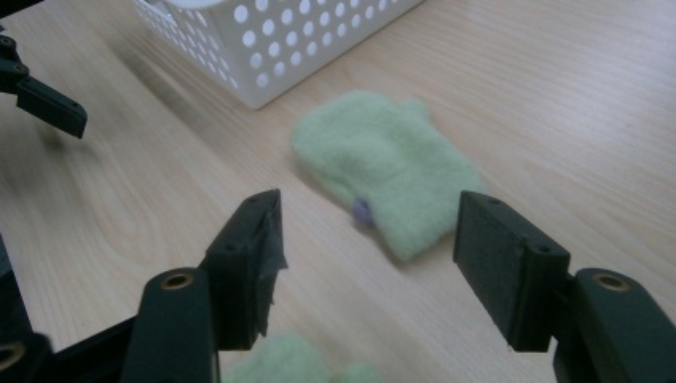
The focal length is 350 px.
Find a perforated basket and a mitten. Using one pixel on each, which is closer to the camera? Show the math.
Perforated basket: at (279, 40), depth ~ 22.5 cm
Mitten: at (383, 160), depth ~ 18.7 cm
Comparison: 18.7 < 22.5
Answer: mitten
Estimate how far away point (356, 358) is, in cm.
15.2
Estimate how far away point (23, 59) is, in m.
0.336
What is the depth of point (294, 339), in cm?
15.8
